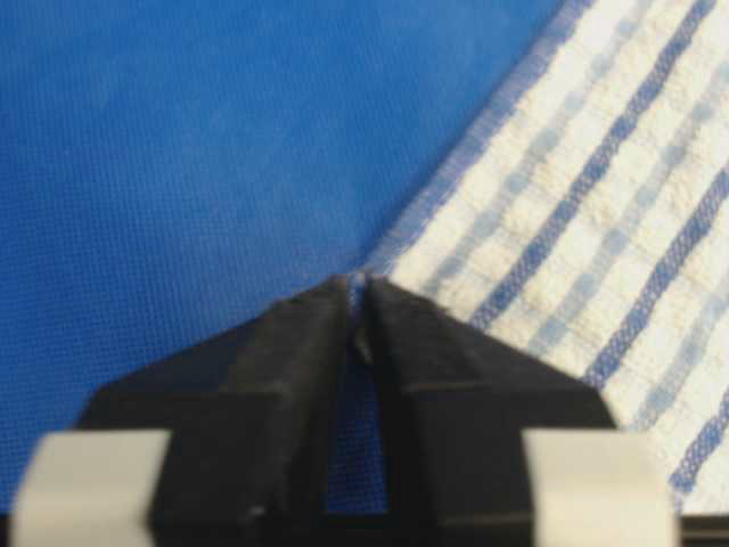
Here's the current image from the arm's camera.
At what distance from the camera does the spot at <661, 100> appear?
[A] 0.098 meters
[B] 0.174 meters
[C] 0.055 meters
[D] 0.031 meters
B
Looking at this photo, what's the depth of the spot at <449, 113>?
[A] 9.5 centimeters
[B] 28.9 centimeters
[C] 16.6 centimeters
C
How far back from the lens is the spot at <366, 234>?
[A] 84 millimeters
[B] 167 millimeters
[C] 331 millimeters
B
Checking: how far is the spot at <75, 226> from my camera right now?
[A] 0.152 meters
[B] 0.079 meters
A
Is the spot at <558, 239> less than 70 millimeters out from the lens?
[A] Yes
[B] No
B
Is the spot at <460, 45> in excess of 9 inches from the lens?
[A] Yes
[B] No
B
